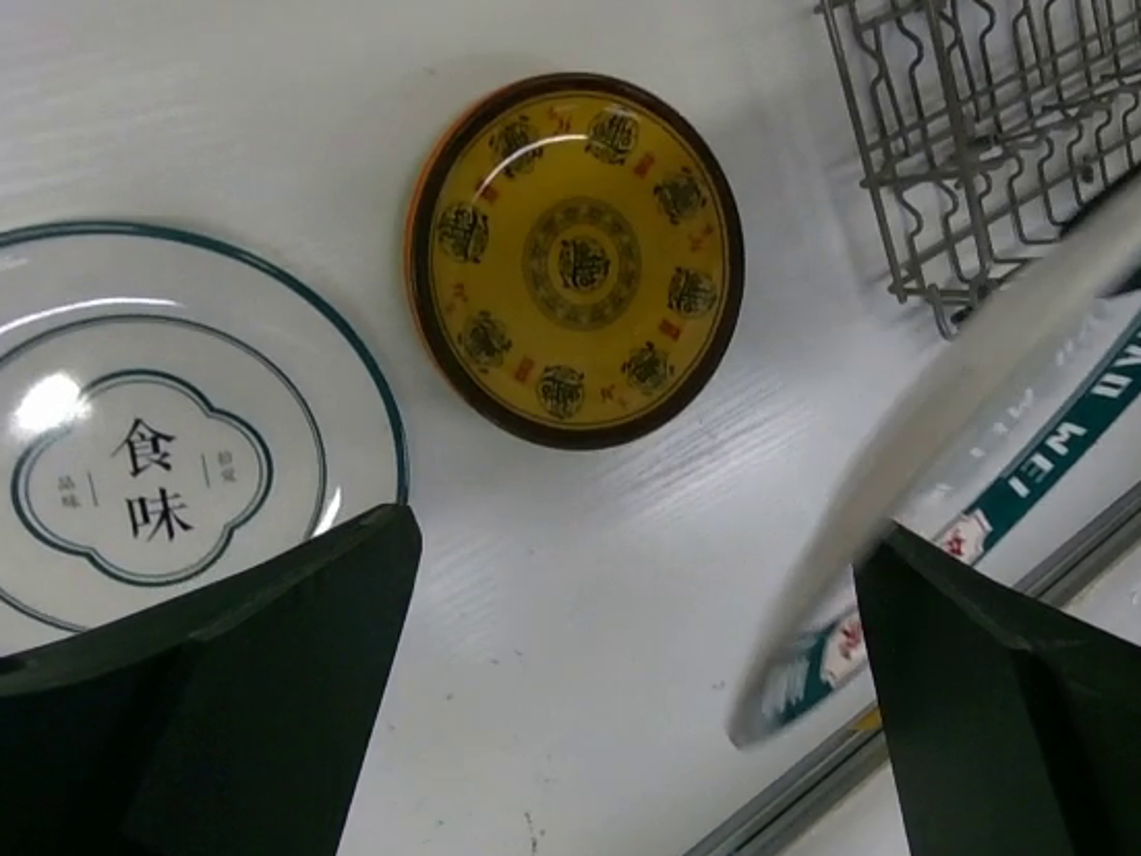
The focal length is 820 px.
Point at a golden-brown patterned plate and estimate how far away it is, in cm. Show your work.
Position in the image: (576, 260)
Edges: (574, 75), (574, 446)
Size in the image = 446 - 75 = 371 px
Real size: about 14.8 cm
Distance = focal length * real size / size in the image = 820 * 14.8 / 371 = 32.7 cm
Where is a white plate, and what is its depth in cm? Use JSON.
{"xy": [199, 415], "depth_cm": 29.5}
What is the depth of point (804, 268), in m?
0.422
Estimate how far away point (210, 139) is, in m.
0.281
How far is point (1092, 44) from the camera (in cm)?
49.7
